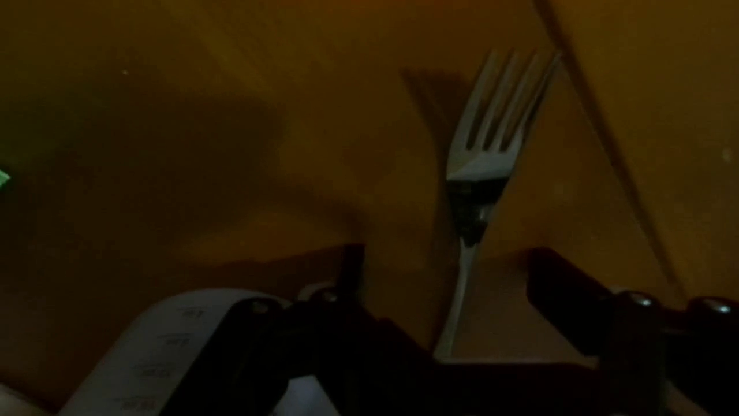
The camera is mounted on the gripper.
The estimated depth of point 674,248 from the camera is 6.2 inches.
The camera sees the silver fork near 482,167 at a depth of 5.3 inches.
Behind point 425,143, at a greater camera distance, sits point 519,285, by 1.4 inches.
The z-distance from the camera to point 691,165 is 5.4 inches.
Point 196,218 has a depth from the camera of 6.0 inches.
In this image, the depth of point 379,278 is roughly 6.6 inches.
